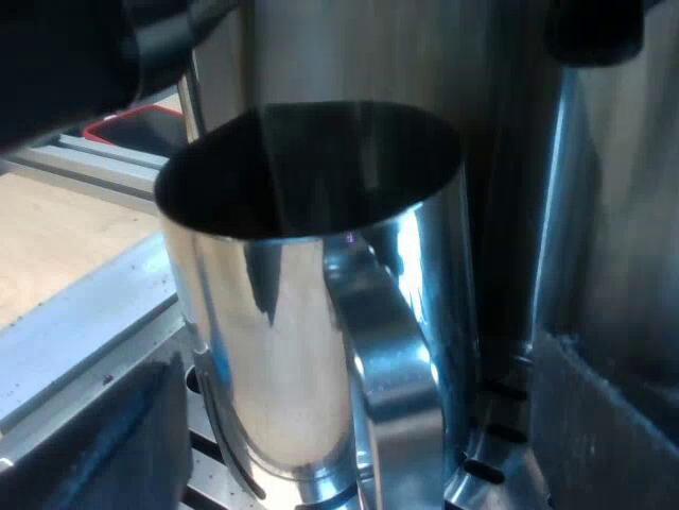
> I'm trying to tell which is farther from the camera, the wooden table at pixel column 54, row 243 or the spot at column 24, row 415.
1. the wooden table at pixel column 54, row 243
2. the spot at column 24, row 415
1
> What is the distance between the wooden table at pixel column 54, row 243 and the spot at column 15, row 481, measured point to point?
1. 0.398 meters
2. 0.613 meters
1
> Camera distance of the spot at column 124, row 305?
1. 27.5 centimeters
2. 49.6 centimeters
1
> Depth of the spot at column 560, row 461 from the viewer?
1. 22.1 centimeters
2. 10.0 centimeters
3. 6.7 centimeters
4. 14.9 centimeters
2
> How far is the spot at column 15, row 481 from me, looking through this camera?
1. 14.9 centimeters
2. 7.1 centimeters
2
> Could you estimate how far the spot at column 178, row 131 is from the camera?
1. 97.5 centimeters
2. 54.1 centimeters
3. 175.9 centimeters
2
